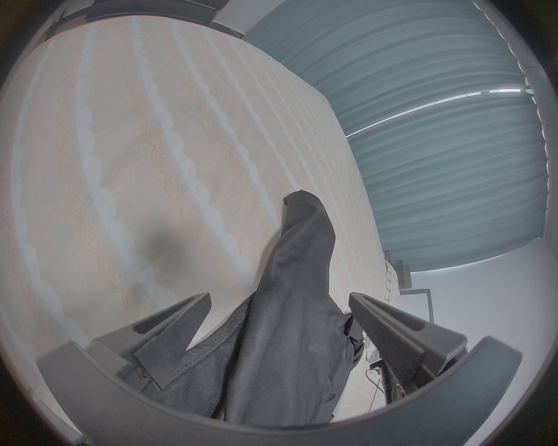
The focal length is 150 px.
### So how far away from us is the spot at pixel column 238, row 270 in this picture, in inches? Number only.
5.7

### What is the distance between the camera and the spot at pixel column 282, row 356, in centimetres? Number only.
15.1

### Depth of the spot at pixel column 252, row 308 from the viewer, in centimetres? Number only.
13.7

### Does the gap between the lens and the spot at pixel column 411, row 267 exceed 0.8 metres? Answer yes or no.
yes

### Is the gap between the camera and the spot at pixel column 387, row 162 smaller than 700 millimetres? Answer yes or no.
no

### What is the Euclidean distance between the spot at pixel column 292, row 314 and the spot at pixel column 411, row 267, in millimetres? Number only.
2071

